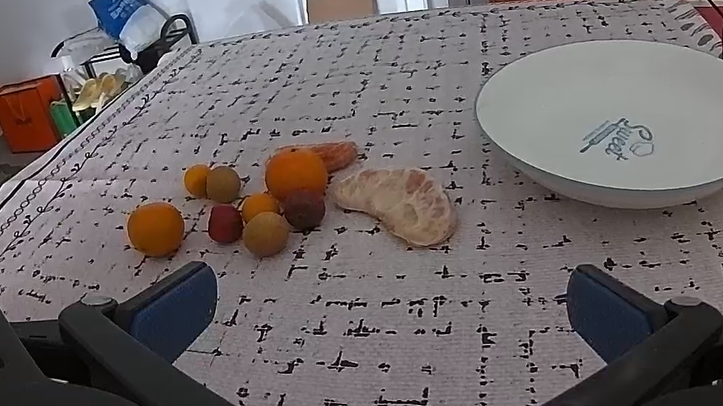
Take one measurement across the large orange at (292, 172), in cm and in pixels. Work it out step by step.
True size ≈ 4.1 cm
Endpoints: (265, 177), (326, 168)
Size in the image = sqrt((326 - 265)^2 + (177 - 168)^2) = 62 px
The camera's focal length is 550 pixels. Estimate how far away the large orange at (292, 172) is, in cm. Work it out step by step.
Distance from the camera = focal length * true size / size in the image = 550 * 4.1 / 62 = 36.4 cm
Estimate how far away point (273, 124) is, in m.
0.462
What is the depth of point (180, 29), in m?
2.037
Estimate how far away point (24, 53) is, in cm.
221.1
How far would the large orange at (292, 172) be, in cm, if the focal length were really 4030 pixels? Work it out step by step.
Distance from the camera = focal length * true size / size in the image = 4030 * 4.1 / 62 = 266.5 cm
